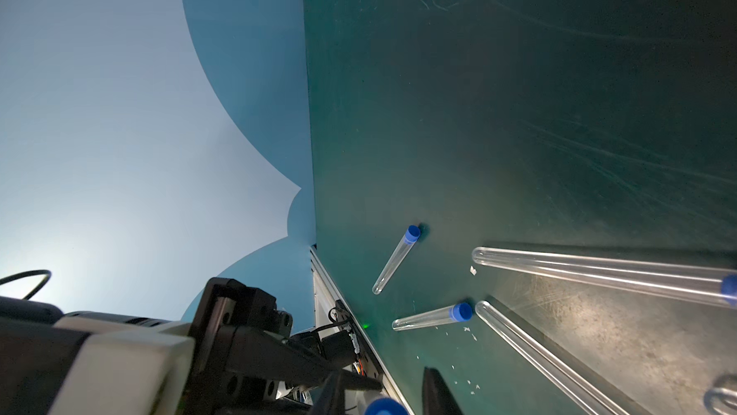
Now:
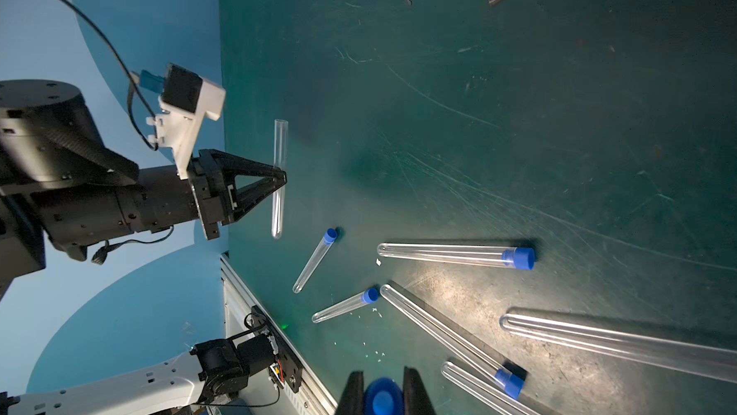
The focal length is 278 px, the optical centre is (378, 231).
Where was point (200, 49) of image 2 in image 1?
[288, 45]
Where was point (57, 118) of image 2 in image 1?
moved
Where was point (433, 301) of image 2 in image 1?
[559, 336]
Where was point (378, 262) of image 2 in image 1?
[472, 271]
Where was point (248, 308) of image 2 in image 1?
[333, 301]
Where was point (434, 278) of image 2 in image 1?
[562, 303]
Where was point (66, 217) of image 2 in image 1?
moved
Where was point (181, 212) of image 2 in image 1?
moved
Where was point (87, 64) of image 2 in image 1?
[199, 76]
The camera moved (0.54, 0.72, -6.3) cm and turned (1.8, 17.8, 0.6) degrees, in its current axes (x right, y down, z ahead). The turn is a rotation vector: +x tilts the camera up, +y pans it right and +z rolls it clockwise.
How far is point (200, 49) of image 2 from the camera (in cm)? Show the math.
In image 1: (288, 45)
Lens distortion: small, but non-square pixels can throw off triangulation
Estimated depth ≈ 53.8 cm
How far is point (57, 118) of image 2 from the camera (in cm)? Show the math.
In image 1: it moved, so can't triangulate
Estimated depth ≈ 19.3 cm
